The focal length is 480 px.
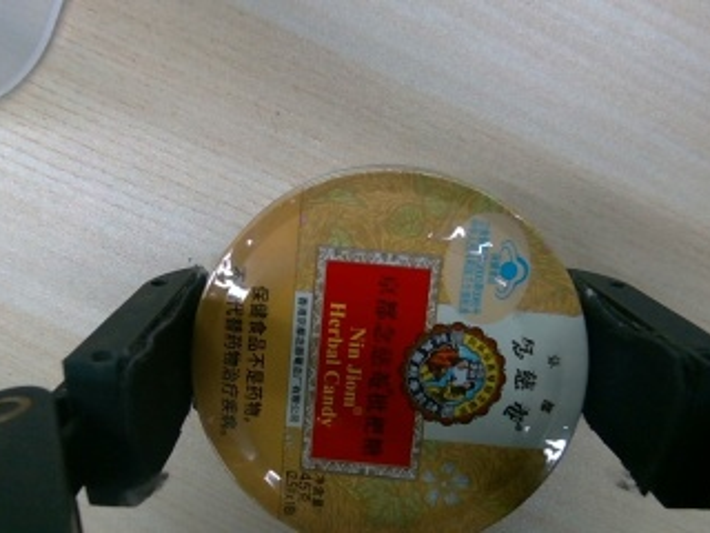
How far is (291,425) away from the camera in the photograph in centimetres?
8.2

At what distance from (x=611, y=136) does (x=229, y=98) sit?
82 mm

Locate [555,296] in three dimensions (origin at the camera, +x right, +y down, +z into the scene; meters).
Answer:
(0.029, 0.004, 0.070)

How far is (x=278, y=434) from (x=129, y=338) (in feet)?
0.103

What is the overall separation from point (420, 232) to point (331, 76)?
51 millimetres

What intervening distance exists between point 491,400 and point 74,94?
0.106m

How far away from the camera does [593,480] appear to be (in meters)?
0.112

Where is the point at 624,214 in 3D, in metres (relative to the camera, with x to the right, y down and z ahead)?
(0.058, -0.011, 0.105)

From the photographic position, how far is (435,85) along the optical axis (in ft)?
0.337

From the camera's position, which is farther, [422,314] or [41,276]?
[41,276]

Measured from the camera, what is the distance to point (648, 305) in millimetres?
78

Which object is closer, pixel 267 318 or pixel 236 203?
pixel 267 318

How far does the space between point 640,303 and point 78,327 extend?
11.4cm

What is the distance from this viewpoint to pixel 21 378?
0.111 m

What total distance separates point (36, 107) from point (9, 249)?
0.108 feet

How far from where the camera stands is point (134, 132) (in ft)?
0.342

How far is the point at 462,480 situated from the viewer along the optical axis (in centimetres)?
8.3

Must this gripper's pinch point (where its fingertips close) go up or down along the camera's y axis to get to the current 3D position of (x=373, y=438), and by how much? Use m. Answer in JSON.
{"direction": "down", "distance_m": 0.023}

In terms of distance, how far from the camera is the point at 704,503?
0.219ft

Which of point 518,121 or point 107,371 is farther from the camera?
point 518,121

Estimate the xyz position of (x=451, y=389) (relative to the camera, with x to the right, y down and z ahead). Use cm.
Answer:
(1.6, 2.1, 8.2)

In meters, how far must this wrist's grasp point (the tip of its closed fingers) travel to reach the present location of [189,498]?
0.066

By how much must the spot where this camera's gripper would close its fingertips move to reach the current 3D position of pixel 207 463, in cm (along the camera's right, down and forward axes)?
(-4.0, 4.0, 0.0)

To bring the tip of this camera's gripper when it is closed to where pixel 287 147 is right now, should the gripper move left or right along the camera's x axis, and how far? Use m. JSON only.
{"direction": "left", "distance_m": 0.020}

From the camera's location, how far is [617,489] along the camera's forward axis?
112mm
